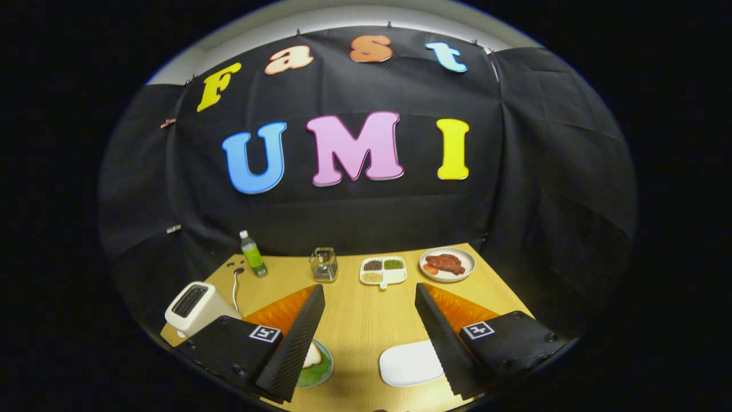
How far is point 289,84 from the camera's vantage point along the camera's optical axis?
570 millimetres

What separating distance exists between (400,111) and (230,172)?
809mm

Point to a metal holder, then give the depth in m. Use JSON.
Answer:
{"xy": [324, 264], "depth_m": 0.584}

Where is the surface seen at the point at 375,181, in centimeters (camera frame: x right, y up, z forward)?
(1.5, 14.8, 73.7)

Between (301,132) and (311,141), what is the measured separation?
64 millimetres

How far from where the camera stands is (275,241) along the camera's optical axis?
79.4 cm

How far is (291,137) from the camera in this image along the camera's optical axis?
65.4cm

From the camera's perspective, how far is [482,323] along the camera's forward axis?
0.217ft

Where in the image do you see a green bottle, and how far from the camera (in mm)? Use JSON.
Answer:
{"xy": [252, 254], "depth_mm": 583}

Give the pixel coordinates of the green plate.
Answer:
[325,372]

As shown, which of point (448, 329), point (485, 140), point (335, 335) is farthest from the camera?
point (485, 140)

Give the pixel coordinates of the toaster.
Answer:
(194,308)

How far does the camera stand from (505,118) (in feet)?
2.040

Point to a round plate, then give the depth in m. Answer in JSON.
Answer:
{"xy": [447, 265], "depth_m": 0.579}

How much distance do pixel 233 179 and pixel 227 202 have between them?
134mm

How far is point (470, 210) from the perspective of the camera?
0.813 metres

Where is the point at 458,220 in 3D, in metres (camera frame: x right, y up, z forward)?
(0.415, -0.038, 0.826)

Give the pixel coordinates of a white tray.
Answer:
(409, 363)

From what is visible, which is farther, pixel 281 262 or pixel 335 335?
pixel 281 262

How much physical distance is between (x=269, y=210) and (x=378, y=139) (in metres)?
0.583

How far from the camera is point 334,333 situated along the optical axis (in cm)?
36.8

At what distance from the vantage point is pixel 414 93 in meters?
0.617

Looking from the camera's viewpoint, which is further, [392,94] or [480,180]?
[480,180]
